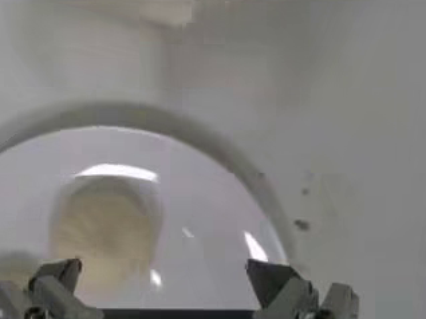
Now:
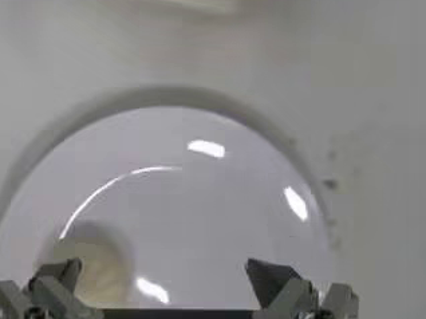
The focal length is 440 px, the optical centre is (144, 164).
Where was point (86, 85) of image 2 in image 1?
[31, 96]
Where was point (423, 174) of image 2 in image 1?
[414, 218]
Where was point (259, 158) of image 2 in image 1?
[225, 192]
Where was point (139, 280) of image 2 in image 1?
out of view
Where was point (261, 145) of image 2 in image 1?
[229, 177]
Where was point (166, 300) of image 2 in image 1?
out of view
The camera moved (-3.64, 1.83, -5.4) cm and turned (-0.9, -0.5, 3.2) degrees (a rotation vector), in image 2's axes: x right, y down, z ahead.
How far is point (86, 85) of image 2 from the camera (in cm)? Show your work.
Same point in image 1: (31, 96)
Lens distortion: small
Without the rotation = (31, 96) rotated by (0.9, 0.5, -3.2) degrees = (31, 95)
Parallax in x = 31 - 86 = -55 px
Pixels from centre = 31 - 144 = -113 px
Depth = (focal length * move right - pixels from centre * move ahead) / parallax = (440 * (-3.64) - (-113) * (-5.4)) / (-55) = (-1601.6 - 610.2) / (-55) = -2211.8 / (-55) = 40.2 cm
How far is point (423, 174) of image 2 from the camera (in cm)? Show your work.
Same point in image 1: (414, 218)
Lens distortion: small
Without the rotation = (414, 218) rotated by (0.9, 0.5, -3.2) degrees = (421, 196)
Parallax in y = 196 - 174 = 22 px
Pixels from centre = 196 - 164 = 32 px
Depth = (focal length * move down - pixels from centre * move ahead) / parallax = (440 * 1.83 - 32 * (-5.4)) / 22 = (805.2 - (-172.8)) / 22 = 978 / 22 = 44.5 cm
